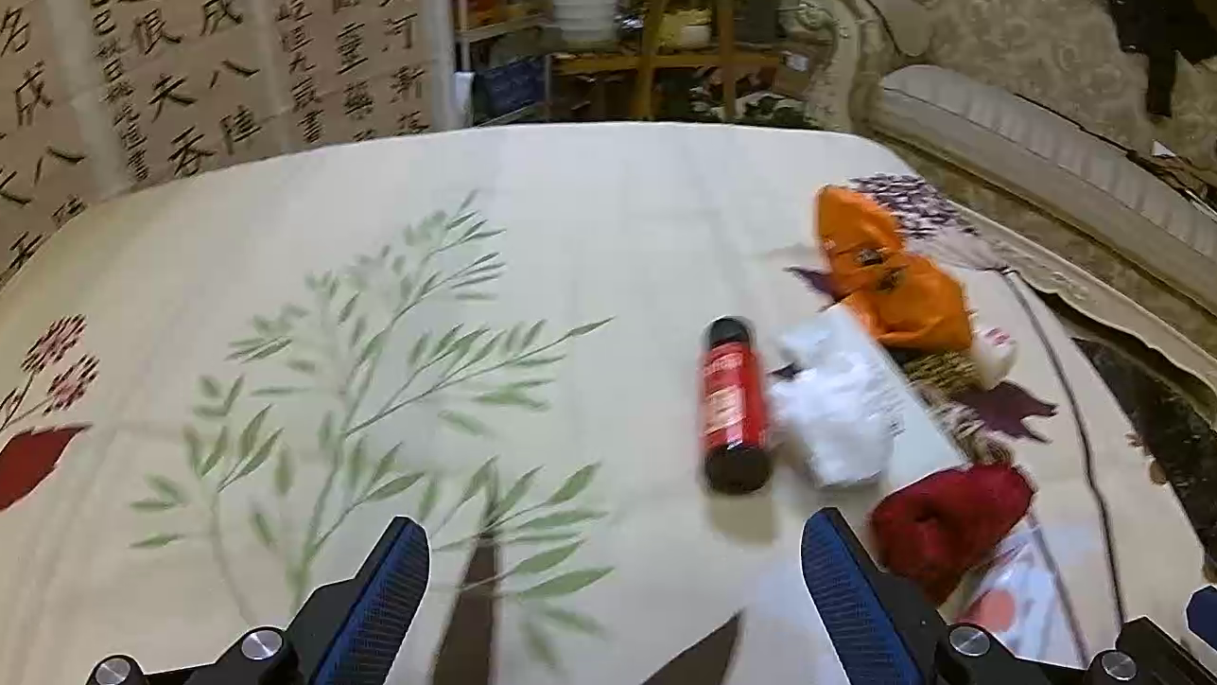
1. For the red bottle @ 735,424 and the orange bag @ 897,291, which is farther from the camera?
orange bag
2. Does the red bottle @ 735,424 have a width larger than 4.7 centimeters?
No.
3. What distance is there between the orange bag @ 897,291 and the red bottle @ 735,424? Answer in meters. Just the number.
0.097
